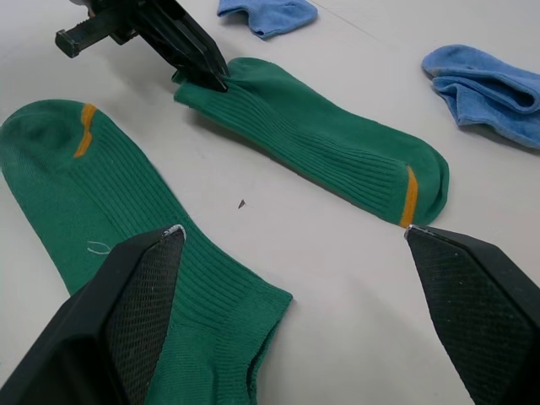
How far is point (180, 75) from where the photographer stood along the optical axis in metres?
0.244

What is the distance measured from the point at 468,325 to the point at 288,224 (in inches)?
5.48

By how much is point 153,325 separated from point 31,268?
0.497ft

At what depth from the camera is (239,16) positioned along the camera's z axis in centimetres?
32.8

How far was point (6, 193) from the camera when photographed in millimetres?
210

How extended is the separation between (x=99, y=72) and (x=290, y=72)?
0.162 m

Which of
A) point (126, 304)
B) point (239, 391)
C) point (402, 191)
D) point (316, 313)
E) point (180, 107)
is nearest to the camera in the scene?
point (126, 304)

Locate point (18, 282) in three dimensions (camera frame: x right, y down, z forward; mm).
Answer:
(-138, 46, 179)

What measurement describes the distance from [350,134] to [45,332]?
0.731 feet

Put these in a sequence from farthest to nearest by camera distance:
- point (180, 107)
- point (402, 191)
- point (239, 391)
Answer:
1. point (180, 107)
2. point (402, 191)
3. point (239, 391)

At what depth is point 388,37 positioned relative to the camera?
326 millimetres

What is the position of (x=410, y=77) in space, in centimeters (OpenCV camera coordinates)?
(12.7, -11.0, 29.4)

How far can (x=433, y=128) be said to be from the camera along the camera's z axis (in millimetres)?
260

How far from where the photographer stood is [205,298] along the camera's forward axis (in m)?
0.176

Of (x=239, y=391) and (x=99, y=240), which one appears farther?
(x=99, y=240)

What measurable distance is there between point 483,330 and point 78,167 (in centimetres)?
23.1

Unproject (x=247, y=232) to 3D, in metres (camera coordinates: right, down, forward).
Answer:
(-0.014, 0.020, 0.204)

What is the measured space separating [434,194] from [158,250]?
190 mm

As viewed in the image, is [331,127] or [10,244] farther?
[331,127]

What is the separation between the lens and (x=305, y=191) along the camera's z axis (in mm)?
223

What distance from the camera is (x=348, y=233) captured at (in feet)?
0.681

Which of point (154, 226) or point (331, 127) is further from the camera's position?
point (331, 127)

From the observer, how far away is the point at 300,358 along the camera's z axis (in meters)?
0.166
